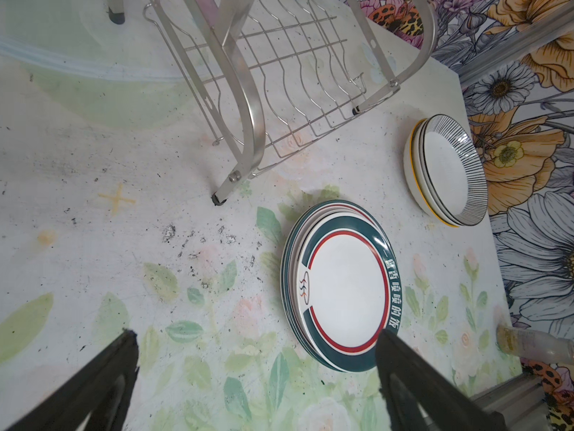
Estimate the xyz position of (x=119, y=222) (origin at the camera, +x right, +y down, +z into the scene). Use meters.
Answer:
(-0.166, 0.007, 0.221)

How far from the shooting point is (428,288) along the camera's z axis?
0.47m

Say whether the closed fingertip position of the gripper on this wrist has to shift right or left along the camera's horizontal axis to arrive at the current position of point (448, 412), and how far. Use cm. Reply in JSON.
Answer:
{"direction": "right", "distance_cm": 5.4}

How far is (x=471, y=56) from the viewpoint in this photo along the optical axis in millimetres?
709

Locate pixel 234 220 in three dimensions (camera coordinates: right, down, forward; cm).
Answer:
(-6.6, 0.6, 28.8)

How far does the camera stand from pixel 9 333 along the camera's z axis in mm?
168

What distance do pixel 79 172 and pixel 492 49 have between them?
946 millimetres

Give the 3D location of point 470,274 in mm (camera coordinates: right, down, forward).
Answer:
(375, 112, 555)

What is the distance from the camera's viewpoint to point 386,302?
36.4 cm

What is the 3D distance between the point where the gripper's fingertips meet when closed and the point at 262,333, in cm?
20.6

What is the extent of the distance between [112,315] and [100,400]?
18.0cm

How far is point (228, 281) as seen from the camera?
27.2cm

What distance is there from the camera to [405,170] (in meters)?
0.48

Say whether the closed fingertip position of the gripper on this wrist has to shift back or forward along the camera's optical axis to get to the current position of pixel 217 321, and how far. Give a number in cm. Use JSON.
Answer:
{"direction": "forward", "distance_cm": 16.3}

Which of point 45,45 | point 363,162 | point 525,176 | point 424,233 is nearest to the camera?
point 45,45

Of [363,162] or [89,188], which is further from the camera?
[363,162]

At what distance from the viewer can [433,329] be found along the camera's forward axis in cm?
45.7

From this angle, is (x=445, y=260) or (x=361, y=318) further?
(x=445, y=260)

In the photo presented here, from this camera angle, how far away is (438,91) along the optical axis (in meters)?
0.65

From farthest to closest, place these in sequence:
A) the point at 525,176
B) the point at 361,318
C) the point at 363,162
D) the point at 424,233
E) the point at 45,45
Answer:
the point at 525,176
the point at 424,233
the point at 363,162
the point at 361,318
the point at 45,45

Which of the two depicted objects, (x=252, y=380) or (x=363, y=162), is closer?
(x=252, y=380)

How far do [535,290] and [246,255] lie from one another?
722 mm

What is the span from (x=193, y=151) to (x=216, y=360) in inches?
8.56

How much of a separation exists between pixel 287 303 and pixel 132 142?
9.29 inches

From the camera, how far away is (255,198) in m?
0.31

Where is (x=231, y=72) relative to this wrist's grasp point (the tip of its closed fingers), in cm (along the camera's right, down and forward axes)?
(-2.4, -13.4, 5.5)

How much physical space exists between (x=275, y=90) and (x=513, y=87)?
687mm
